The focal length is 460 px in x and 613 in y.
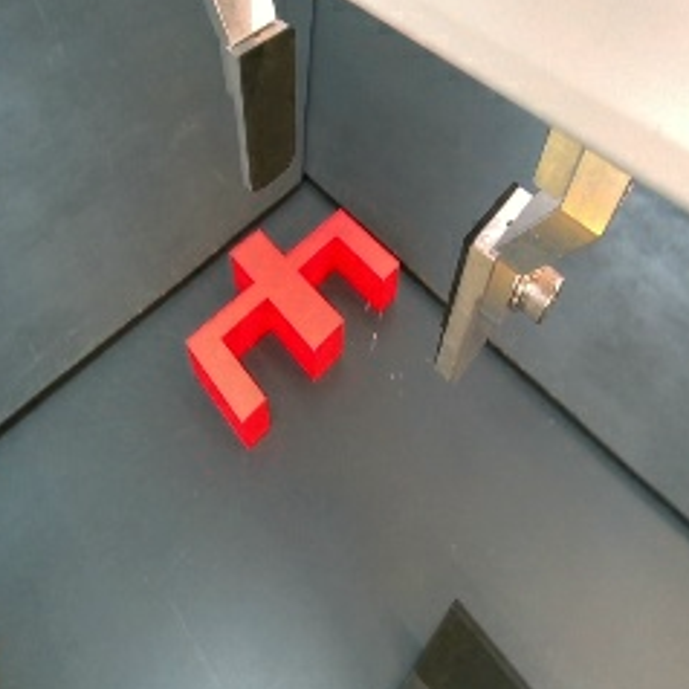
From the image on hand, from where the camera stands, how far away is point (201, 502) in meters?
0.296

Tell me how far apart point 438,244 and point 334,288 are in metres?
0.090

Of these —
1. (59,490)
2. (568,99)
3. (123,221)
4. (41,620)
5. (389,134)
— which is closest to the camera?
(568,99)

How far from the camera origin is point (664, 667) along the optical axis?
0.267 meters

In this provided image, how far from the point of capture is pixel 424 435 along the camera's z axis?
326 mm

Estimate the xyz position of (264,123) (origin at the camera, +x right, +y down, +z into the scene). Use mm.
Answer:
(-29, -60, 162)

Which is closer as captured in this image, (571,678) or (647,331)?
(571,678)

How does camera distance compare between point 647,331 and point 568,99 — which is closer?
point 568,99

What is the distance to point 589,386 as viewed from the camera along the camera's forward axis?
32.7 centimetres

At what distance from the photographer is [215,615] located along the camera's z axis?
26.6 cm

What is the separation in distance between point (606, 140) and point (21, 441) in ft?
1.208

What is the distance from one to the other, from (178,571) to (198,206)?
0.220m

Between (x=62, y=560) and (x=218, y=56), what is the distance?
0.316m

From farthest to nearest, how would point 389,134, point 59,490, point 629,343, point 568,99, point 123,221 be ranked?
point 389,134 → point 123,221 → point 629,343 → point 59,490 → point 568,99

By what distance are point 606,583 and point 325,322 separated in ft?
0.718

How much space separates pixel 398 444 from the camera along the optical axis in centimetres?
32.2

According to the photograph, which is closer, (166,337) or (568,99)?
(568,99)

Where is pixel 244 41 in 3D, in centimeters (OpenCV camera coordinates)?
(-3.3, -7.5, 14.6)

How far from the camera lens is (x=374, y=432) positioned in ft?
1.068

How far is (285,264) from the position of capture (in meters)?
0.354

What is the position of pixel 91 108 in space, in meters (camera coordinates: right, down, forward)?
(-0.189, -0.132, 0.326)

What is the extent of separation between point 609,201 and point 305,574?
0.238 metres

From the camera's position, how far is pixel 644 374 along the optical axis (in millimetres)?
311
